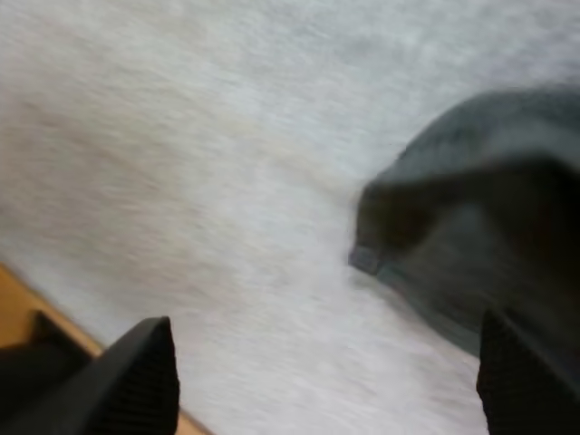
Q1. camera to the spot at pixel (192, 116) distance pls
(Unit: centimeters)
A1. 29.6 centimeters

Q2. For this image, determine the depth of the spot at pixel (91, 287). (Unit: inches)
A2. 13.4 inches

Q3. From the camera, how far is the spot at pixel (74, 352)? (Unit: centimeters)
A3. 34.9 centimeters

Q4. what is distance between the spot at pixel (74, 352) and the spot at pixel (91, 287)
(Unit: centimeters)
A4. 4.4 centimeters

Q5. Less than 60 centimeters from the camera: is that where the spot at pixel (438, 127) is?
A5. Yes

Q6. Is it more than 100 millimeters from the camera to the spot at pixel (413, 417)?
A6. Yes

